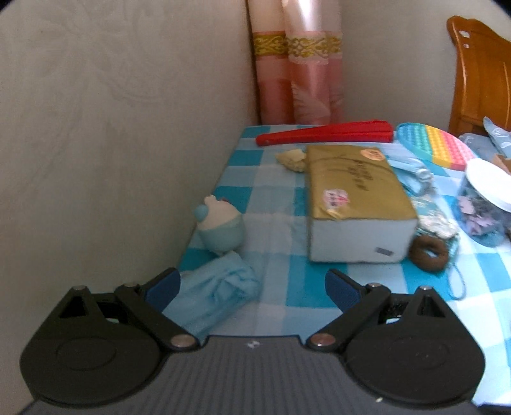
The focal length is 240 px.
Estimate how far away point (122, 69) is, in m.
0.12
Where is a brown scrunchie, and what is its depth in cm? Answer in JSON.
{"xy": [430, 251], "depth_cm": 19.4}
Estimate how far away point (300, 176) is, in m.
0.33
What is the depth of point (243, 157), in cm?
38.7
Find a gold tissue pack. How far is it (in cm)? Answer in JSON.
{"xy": [354, 201], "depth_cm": 18.2}
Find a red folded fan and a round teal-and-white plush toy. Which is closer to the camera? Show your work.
Red folded fan: at (323, 134), depth ~ 40.7 cm
Round teal-and-white plush toy: at (220, 228), depth ~ 21.2 cm
Comparison: 21.2 < 40.7
Closer: round teal-and-white plush toy
